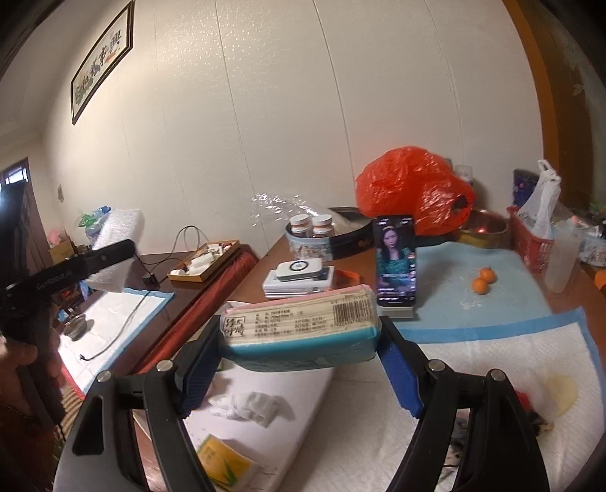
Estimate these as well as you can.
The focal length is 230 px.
The distance from the camera to point [297, 148] comes out to 0.76 metres.
From the viewpoint of this photo, point [130, 321] is 0.63 metres away.
Measured in 3D, the distance from point [297, 148] to point [368, 373] is 0.72 metres.
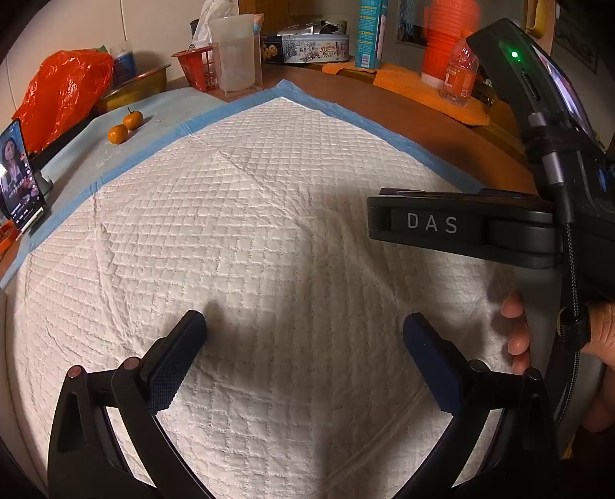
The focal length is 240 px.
The distance from the camera to point [399, 278] comes out to 0.13 metres.
From the viewpoint of this photo, point [271, 368] is 0.10 metres away.
Measured in 3D, the distance from point [399, 278] to point [273, 336] is 0.08 metres.
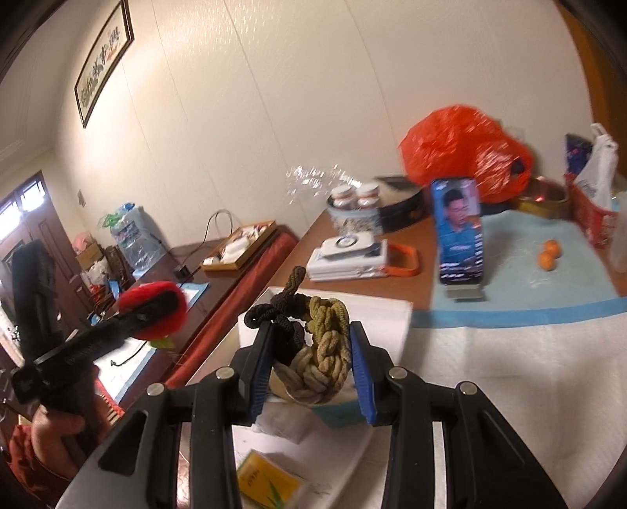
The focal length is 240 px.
The distance from the camera to point [374, 412] comes out to 0.06 metres.
From the viewpoint of this photo, point [149, 297] is 0.16 metres away.
Measured in 3D, the distance from point [177, 192] to point [376, 445] is 1.33 metres.
